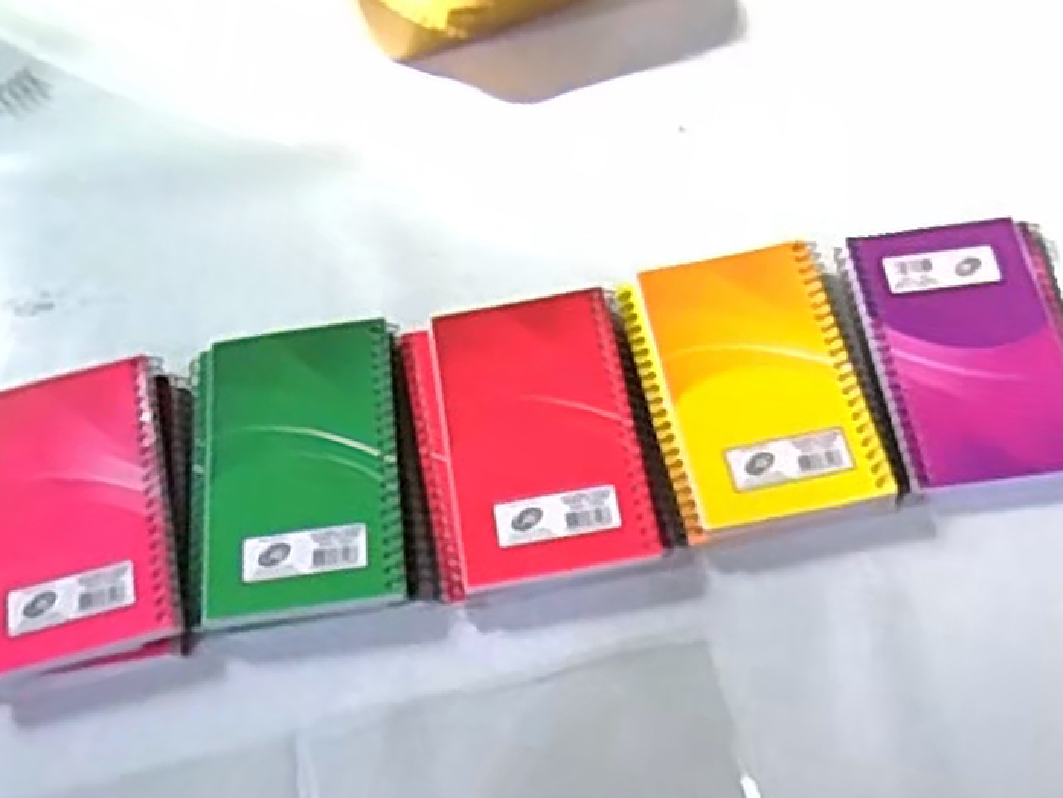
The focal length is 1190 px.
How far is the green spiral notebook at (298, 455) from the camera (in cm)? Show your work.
Endpoints: (296, 329), (296, 619)
Real size ≈ 12.3 cm
Apparent size = 619 - 329 = 290 px
Distance from the camera = focal length × real size / apparent size = 1190 × 12.3 / 290 = 50.5 cm
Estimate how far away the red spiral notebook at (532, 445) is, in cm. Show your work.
Endpoints: (502, 303), (558, 578)
Real size ≈ 12.0 cm
Apparent size = √((558 - 502)² + (578 - 303)²) = 281 px
Distance from the camera = focal length × real size / apparent size = 1190 × 12.0 / 281 = 50.8 cm
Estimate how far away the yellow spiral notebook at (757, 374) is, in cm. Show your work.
Endpoints: (714, 257), (790, 519)
Real size ≈ 11.9 cm
Apparent size = √((790 - 714)² + (519 - 257)²) = 273 px
Distance from the camera = focal length × real size / apparent size = 1190 × 11.9 / 273 = 51.9 cm
